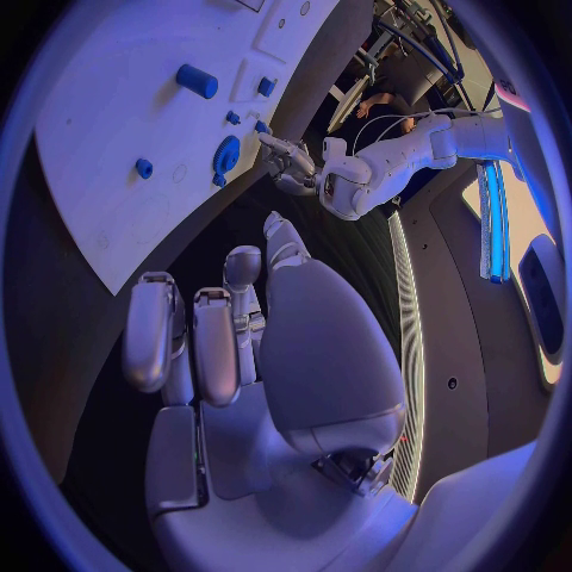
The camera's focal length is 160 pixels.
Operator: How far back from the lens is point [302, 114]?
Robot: 42.7 cm
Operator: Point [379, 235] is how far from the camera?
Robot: 187.4 cm
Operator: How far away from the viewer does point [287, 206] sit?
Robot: 96.8 cm
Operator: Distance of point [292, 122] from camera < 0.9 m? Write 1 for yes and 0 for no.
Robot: 1
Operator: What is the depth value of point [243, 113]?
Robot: 19.8 cm
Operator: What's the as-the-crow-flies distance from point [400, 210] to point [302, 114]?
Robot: 305.8 cm
